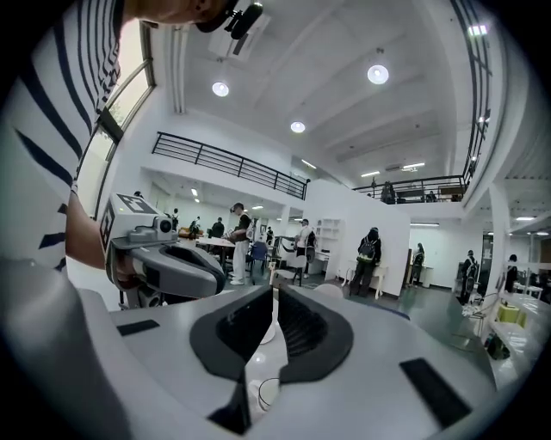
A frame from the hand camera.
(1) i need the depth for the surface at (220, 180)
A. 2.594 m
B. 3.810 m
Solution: B. 3.810 m
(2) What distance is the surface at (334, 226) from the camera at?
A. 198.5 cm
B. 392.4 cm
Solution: B. 392.4 cm
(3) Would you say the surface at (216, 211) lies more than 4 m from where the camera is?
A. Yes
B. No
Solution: A. Yes
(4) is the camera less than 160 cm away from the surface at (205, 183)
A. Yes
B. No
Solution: B. No
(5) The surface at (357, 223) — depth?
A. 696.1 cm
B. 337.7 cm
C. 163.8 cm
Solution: B. 337.7 cm
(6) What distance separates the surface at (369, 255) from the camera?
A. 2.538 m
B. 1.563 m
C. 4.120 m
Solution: A. 2.538 m
